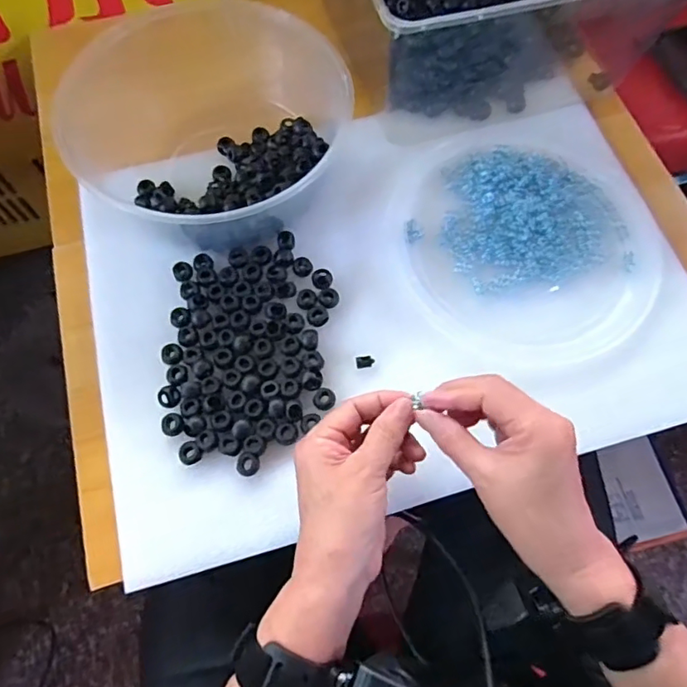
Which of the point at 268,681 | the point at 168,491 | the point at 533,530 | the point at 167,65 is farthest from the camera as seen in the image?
the point at 167,65

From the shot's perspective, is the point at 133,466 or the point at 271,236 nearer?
the point at 133,466

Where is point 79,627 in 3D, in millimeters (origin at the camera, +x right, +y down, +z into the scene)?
(-447, 480, 886)

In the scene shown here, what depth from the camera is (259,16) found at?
0.456 meters

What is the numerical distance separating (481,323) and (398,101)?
254 millimetres

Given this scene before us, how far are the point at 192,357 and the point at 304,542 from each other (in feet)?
0.637

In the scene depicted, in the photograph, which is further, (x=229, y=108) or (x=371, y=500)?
(x=229, y=108)

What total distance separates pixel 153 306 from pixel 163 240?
6.6cm

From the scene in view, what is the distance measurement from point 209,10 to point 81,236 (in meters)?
0.235

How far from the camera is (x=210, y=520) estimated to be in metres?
0.409

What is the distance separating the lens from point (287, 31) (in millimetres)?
464

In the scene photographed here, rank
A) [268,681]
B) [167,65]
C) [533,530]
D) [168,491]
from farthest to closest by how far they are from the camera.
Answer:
1. [167,65]
2. [168,491]
3. [533,530]
4. [268,681]

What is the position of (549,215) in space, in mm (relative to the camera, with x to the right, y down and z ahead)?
(195, -121, 494)

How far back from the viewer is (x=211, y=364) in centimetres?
44.3

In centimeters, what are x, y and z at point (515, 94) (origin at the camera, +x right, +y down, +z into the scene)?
(18.4, -26.7, 55.6)

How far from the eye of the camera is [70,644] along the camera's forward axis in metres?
0.878

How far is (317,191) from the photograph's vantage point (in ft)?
1.642

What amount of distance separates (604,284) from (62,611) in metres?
0.971

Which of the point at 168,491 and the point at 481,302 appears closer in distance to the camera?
the point at 168,491

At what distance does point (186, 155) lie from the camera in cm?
53.5

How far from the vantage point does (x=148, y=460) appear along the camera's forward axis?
41.8cm

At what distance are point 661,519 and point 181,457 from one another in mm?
636

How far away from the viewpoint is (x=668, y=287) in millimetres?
473
